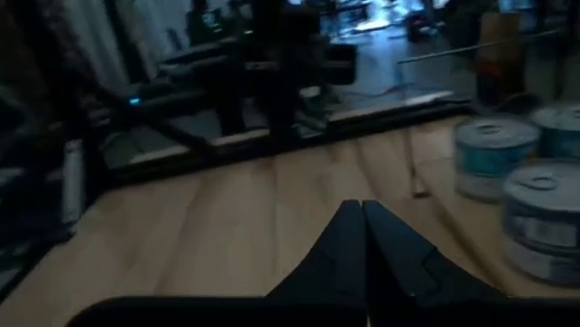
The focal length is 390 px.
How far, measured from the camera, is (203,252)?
0.50m

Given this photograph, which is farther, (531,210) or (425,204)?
(425,204)

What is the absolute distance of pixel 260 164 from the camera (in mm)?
730

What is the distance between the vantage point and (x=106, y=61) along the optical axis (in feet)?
13.36

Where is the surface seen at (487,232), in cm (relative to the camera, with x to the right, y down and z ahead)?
(18.0, 6.3, 34.1)

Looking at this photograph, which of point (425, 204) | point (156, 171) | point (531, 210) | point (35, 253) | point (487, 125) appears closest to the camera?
point (531, 210)

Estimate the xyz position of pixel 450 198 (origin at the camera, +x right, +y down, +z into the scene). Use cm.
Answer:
(17.2, 3.8, 40.4)

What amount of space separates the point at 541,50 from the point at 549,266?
4980mm

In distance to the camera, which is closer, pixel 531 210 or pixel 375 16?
pixel 531 210

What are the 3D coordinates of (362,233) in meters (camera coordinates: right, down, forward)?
(0.016, 0.015, 0.082)

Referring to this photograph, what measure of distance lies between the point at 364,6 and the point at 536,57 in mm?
2073

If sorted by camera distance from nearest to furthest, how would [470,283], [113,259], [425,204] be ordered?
[470,283] < [425,204] < [113,259]

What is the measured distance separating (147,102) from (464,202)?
1.02m

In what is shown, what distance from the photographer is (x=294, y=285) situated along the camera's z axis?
6.1 centimetres

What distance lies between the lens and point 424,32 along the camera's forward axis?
15.009 ft

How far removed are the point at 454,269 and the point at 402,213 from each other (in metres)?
0.43

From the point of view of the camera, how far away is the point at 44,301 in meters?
0.48

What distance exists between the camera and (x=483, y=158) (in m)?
0.36

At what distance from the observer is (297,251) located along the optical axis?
453mm

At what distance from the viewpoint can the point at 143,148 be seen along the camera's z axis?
922mm

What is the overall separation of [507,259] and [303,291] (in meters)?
0.30

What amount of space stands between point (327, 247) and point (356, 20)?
501.4cm
